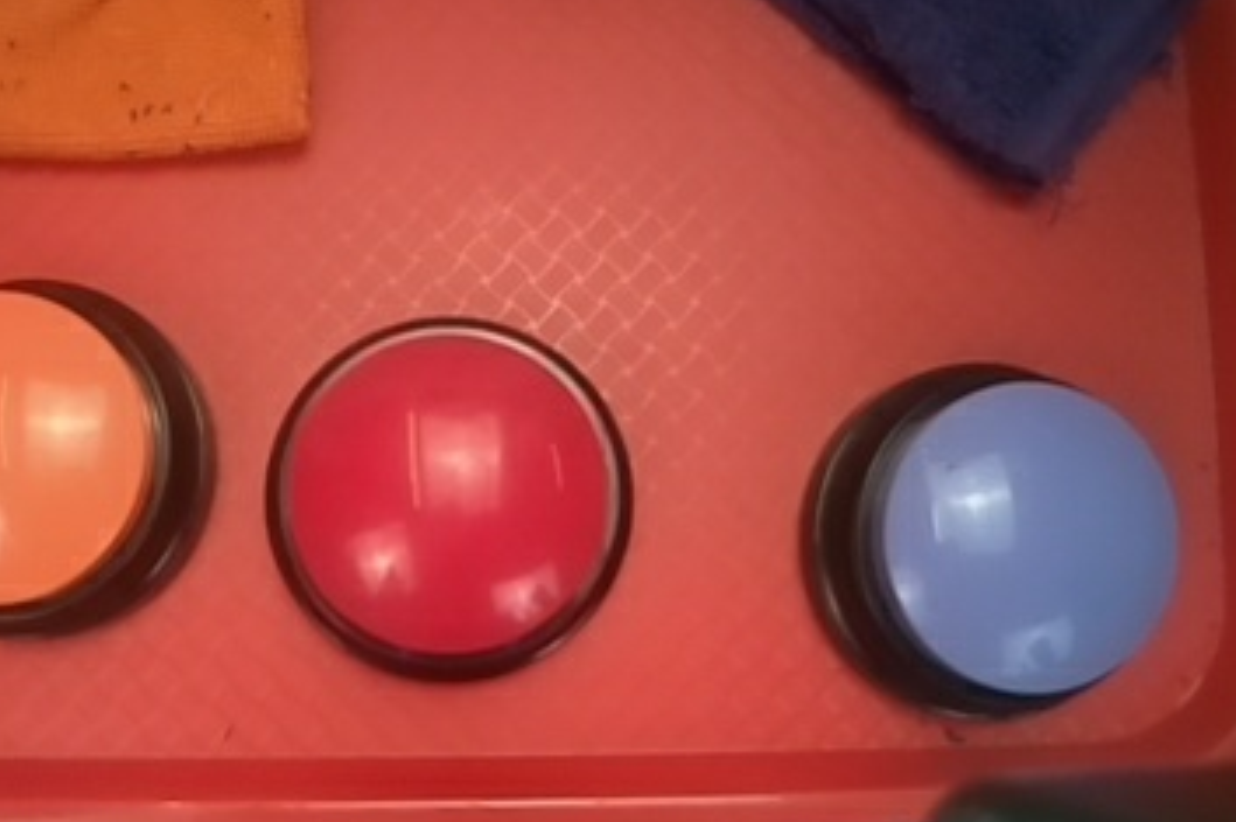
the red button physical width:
8.1 cm
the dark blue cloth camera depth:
28.3 cm
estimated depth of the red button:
25.6 cm
